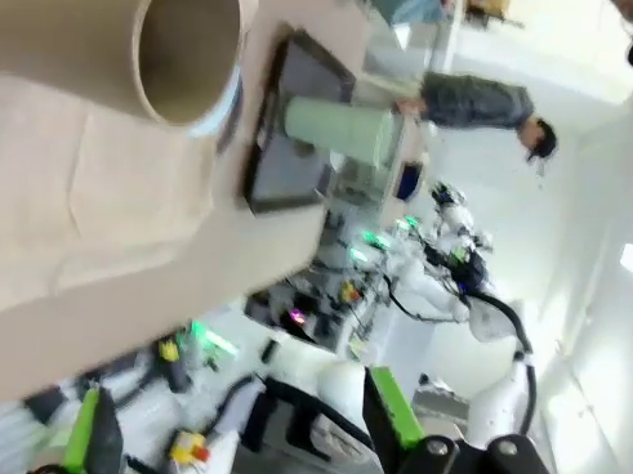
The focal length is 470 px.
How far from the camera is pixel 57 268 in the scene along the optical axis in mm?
374

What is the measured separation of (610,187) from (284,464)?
388.6 cm

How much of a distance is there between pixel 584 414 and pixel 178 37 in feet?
12.671

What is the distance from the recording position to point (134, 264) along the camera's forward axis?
0.487 meters

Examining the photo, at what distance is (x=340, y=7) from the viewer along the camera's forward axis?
825 mm

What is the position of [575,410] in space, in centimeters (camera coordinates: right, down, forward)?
(211.1, 139.1, 321.1)

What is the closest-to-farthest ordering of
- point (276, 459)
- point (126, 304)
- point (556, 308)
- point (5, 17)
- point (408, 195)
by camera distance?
1. point (5, 17)
2. point (126, 304)
3. point (408, 195)
4. point (276, 459)
5. point (556, 308)

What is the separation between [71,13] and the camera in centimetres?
18.2

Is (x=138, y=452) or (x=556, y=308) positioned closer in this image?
(x=138, y=452)

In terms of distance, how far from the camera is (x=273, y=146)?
2.385 feet

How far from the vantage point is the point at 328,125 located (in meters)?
0.707

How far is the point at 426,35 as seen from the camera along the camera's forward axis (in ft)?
12.513

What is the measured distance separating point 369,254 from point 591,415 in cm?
224.6

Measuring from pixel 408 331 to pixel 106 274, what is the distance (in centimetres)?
240.9

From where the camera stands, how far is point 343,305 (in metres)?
2.553

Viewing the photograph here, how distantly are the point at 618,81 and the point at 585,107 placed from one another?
1.434ft

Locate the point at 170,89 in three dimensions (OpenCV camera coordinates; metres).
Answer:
(-0.078, -0.080, 0.236)

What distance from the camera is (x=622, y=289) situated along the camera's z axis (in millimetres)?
3181

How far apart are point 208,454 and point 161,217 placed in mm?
786

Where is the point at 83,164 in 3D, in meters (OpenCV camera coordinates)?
(-0.197, -0.062, 0.359)

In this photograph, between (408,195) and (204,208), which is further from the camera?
(408,195)

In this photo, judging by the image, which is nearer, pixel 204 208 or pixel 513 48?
pixel 204 208

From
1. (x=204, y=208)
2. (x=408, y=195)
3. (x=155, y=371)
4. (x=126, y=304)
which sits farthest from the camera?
(x=408, y=195)
